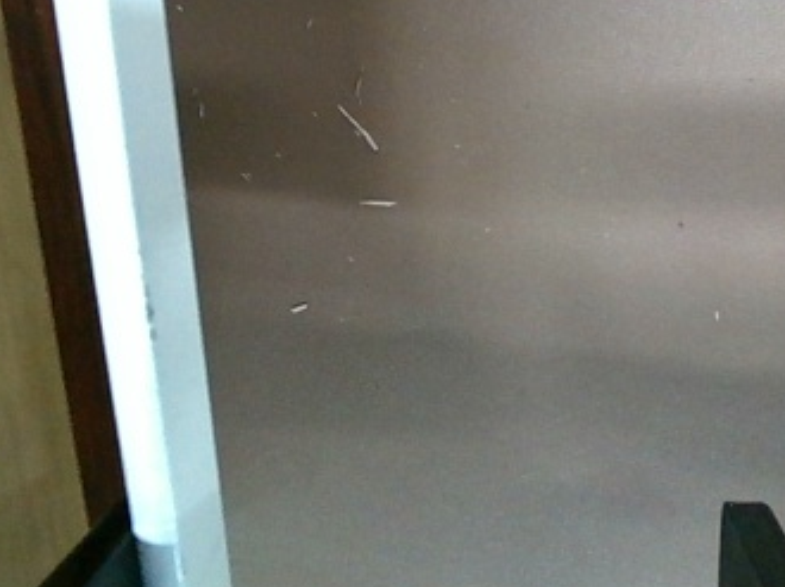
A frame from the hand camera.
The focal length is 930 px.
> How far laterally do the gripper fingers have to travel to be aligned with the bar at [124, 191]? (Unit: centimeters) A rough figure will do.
4 centimeters to the left.
